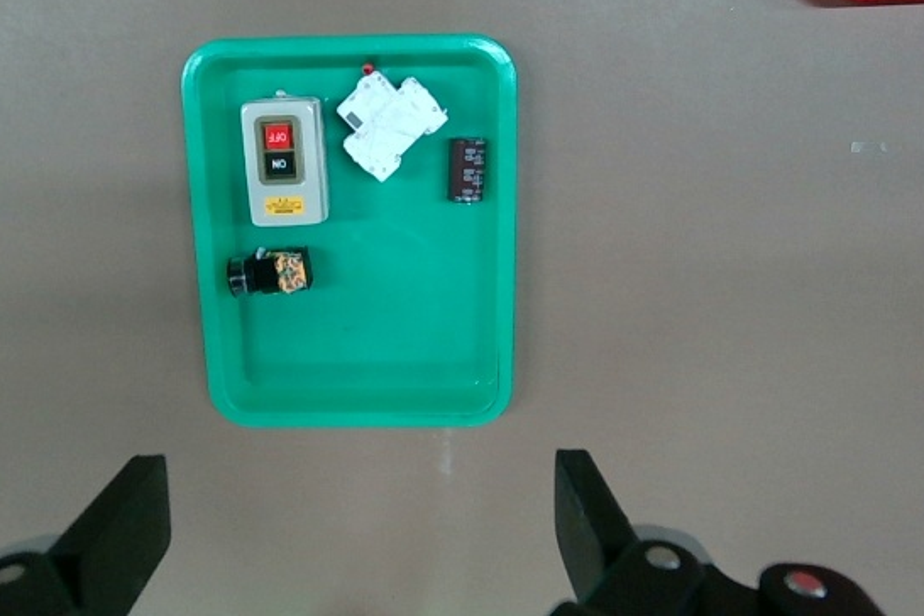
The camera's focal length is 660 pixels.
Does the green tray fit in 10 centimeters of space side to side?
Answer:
no
